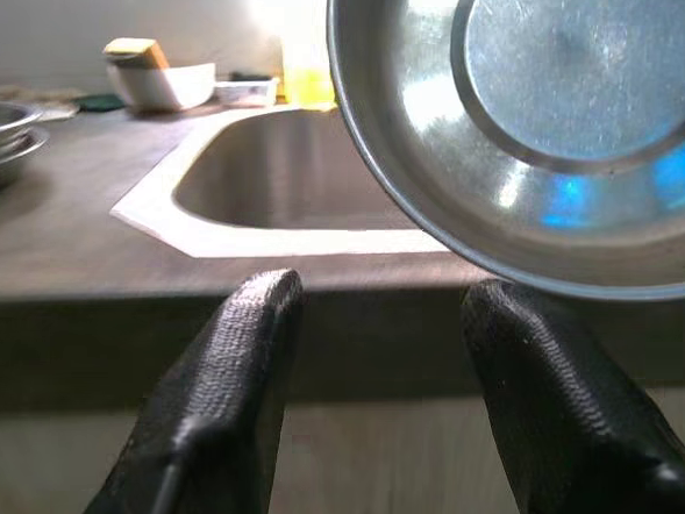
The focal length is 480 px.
Input: Can you tell me which is farther away, the spot at pixel 422,30 or the spot at pixel 42,242? Reply in plain English.
Output: The spot at pixel 42,242 sits farther back.
Input: Can you estimate how far the spot at pixel 483,70 is from the spot at pixel 42,242? Reply in plain English.
Output: My estimate is 25.3 centimeters.
Input: Depth to the spot at pixel 613,164, please. Reply in plain English.
Output: Somewhere near 15.0 centimeters.
Input: Guess how far the spot at pixel 342,4 is from the lens. Reply in plain English.
Output: Estimated at 14.6 centimeters.
Input: Estimate the distance from the camera to the spot at pixel 329,407. Reply in plain English.
Output: About 27.9 centimeters from the camera.
Input: How far does the spot at pixel 478,220 lie from the point of view of this shot? Reply in plain English.
Output: The spot at pixel 478,220 sits about 15.6 centimeters away.
